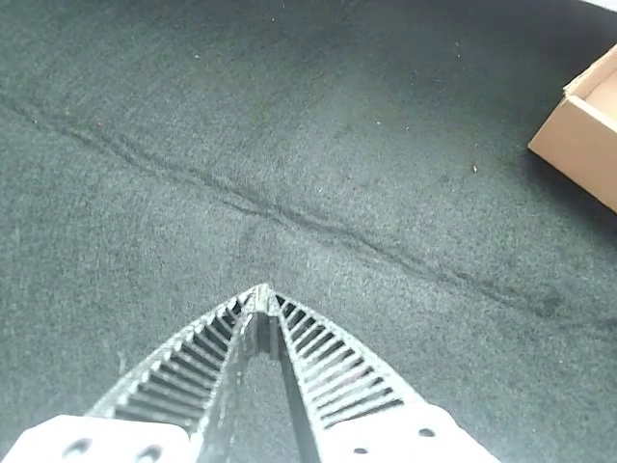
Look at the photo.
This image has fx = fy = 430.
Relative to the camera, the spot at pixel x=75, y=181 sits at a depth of 0.252 meters.
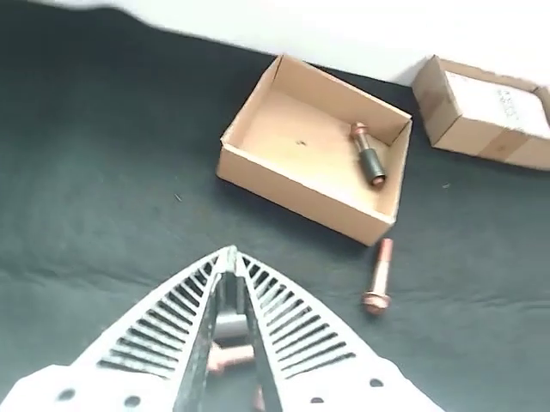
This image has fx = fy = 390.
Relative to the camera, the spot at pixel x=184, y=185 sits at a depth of 0.383 meters.
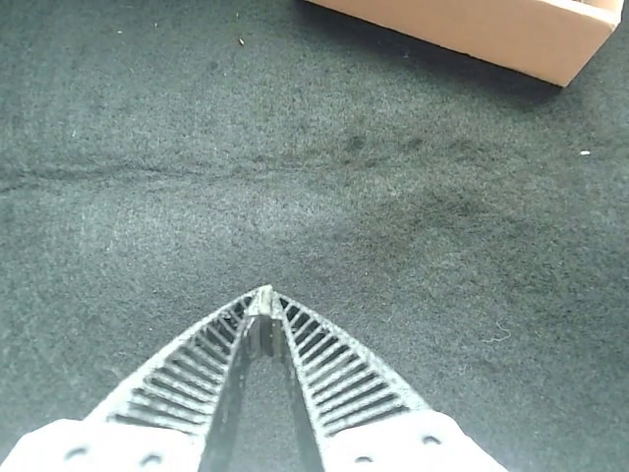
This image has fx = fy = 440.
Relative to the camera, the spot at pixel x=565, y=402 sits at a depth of 0.167 meters.
